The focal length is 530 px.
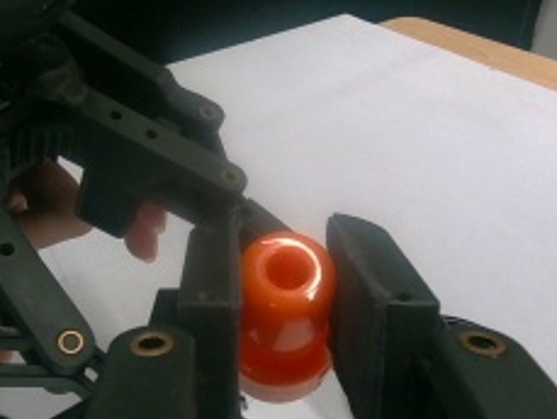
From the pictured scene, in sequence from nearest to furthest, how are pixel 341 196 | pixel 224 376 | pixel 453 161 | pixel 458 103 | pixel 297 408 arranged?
pixel 224 376 → pixel 297 408 → pixel 341 196 → pixel 453 161 → pixel 458 103

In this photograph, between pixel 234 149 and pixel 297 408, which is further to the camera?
pixel 234 149

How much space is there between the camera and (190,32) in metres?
0.761

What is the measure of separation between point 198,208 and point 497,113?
1.073 ft

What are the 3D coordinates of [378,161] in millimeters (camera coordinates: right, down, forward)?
(66, -31, 361)

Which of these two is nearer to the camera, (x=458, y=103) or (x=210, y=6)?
(x=458, y=103)

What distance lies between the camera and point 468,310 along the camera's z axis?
0.254 metres

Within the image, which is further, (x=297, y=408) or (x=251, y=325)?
(x=297, y=408)

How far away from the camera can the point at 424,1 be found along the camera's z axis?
1.147m

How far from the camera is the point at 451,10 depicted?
1.211m

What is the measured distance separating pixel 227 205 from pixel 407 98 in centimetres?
32.3

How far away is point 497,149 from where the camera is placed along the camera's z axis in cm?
36.5

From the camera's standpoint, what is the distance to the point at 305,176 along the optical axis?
13.81 inches

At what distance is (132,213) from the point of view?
150 millimetres

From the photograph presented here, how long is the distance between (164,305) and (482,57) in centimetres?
51.6

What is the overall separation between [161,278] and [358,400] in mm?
210

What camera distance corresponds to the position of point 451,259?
0.928 feet

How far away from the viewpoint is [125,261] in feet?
0.950

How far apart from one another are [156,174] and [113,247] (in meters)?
0.178

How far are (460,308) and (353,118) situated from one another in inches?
7.67

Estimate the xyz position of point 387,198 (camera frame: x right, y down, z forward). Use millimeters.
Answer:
(66, -6, 328)

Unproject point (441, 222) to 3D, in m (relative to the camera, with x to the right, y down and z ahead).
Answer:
(0.092, 0.008, 0.308)

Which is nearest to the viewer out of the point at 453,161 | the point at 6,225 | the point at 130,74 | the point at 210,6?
the point at 6,225
